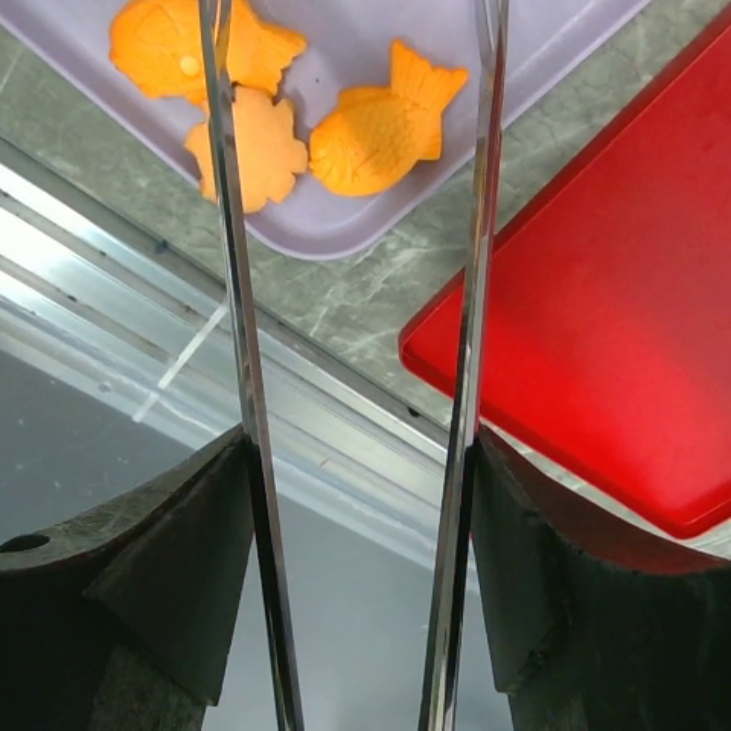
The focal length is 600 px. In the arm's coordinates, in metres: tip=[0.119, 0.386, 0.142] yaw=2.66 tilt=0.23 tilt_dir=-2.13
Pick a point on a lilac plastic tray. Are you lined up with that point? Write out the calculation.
Lilac plastic tray: at (316, 224)
Going straight down, the gripper lands at: (367, 238)
Gap right in the image ≈ -0.022 m
Gap up in the image ≈ 0.002 m
Image right, in the arm's axes = (cos(yaw), sin(yaw)) = (cos(2.66), sin(2.66)) = (-0.886, 0.463)
Image up, in the arm's axes = (-sin(yaw), cos(yaw)) = (-0.463, -0.886)
Move = gap right × image right + gap up × image up = -0.022 × (-0.886, 0.463) + 0.002 × (-0.463, -0.886) = (0.019, -0.012) m
Goal = tip + move = (0.119, 0.386) + (0.019, -0.012) = (0.138, 0.374) m
Distance to move = √(0.019² + (-0.012)²) = 0.022 m
Lined up (within 0.02 m)? 0.022 ≥ 0.02, so no
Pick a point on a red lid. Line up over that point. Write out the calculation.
Red lid: at (670, 351)
Going straight down, the gripper lands at: (367, 238)
Gap right in the image ≈ 0.149 m
Gap up in the image ≈ -0.069 m
Image right, in the arm's axes = (cos(yaw), sin(yaw)) = (cos(2.66), sin(2.66)) = (-0.886, 0.463)
Image up, in the arm's axes = (-sin(yaw), cos(yaw)) = (-0.463, -0.886)
Move = gap right × image right + gap up × image up = 0.149 × (-0.886, 0.463) + (-0.069) × (-0.463, -0.886) = (-0.100, 0.130) m
Goal = tip + move = (0.119, 0.386) + (-0.100, 0.130) = (0.019, 0.516) m
Distance to move = √((-0.100)² + 0.130²) = 0.164 m
Already lined up (within 0.02 m)? 0.164 ≥ 0.02, so no
